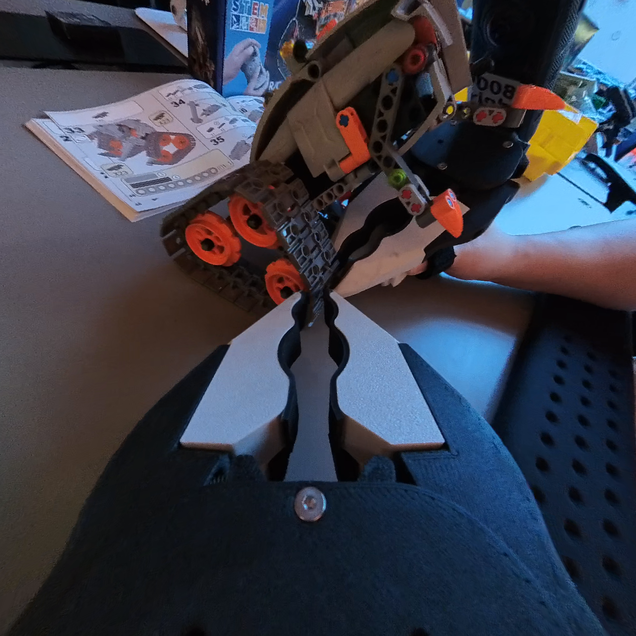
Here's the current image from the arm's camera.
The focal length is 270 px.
The camera is separated from the blue toy box at (247, 44) by 30 centimeters.
The yellow bin at (557, 137) has a depth from the camera of 50 centimeters.
Comparing the open instruction booklet at (137, 147) with the toy tracked vehicle at (330, 114), the nearer to the camera is the toy tracked vehicle.
From the viewpoint of this photo, the track at (305, 237) is 14 centimeters away.
The vector from the toy tracked vehicle at (330, 114) to the black perforated mat at (578, 430) has a length of 26 centimeters.
